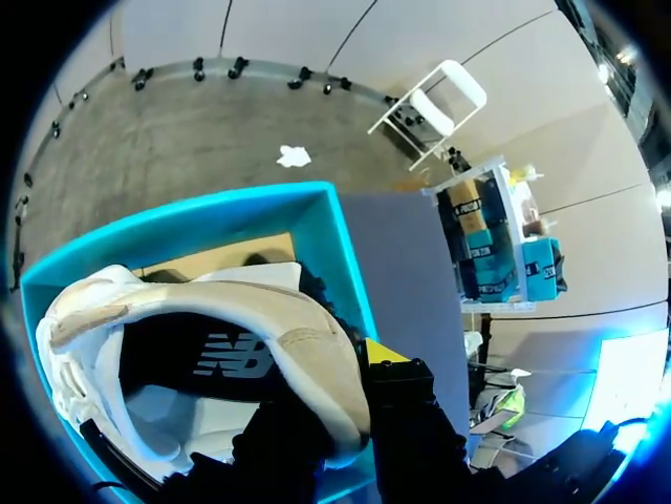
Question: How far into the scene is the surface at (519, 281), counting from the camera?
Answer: 0.85 meters

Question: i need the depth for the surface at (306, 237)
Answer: 0.23 meters

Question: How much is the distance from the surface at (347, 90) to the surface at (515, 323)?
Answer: 2.38 meters

